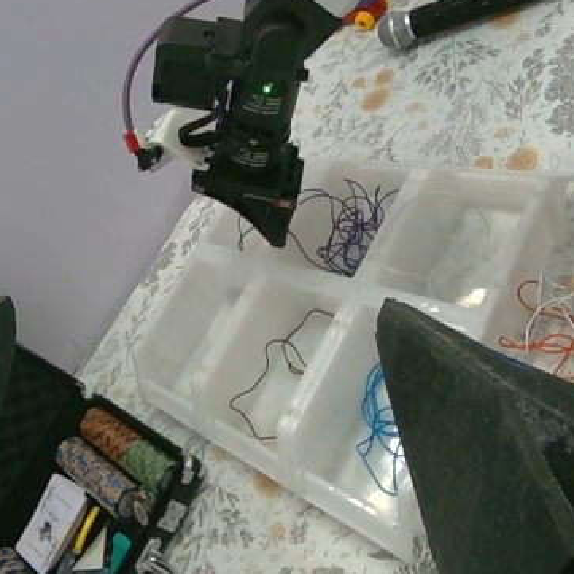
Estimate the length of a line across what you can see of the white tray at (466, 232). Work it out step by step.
Real span ≈ 34.3 cm
Edge pixels: (264, 473), (410, 169)
Span in pixels = √((410 − 264)² + (473 − 169)²) = 337 px
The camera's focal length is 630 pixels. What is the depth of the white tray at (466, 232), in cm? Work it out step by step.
Distance = focal length × real span ÷ span in pixels = 630 × 34.3 ÷ 337 = 64.1 cm
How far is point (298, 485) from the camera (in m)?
0.537
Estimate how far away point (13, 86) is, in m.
0.786
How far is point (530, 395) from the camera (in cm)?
8.7
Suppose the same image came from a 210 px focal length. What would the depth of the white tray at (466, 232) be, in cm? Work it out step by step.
Distance = focal length × real span ÷ span in pixels = 210 × 34.3 ÷ 337 = 21.4 cm
